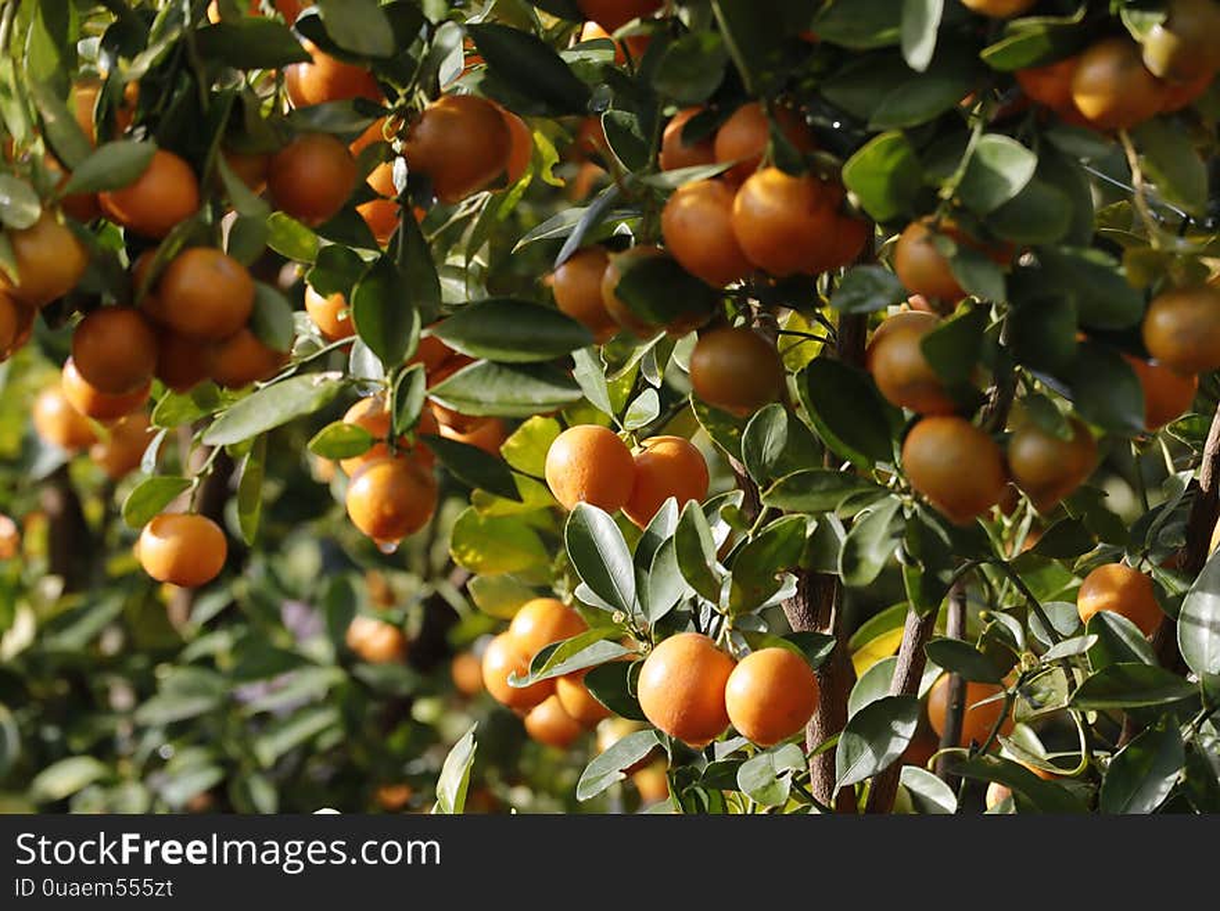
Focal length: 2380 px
The orange fruit at column 686, row 688: how wide?
[A] 0.02 meters [B] 0.01 meters [C] 0.04 meters [D] 0.08 meters
C
The green leaf at column 512, row 332: how wide?
[A] 0.04 meters [B] 0.02 meters
B
Distance of the orange fruit at column 686, row 688 from the lens?
[A] 3.08 meters [B] 0.95 meters [C] 1.71 meters [D] 5.56 meters
B
How long is the green leaf at column 512, row 332 please?
[A] 0.06 meters [B] 0.03 meters [C] 0.02 meters [D] 0.04 meters
A
What's the as-the-crow-flies distance from the green leaf at column 512, row 332 to the orange fruit at column 686, row 688?
[A] 0.18 meters [B] 0.09 meters [C] 0.02 meters [D] 0.04 meters
A
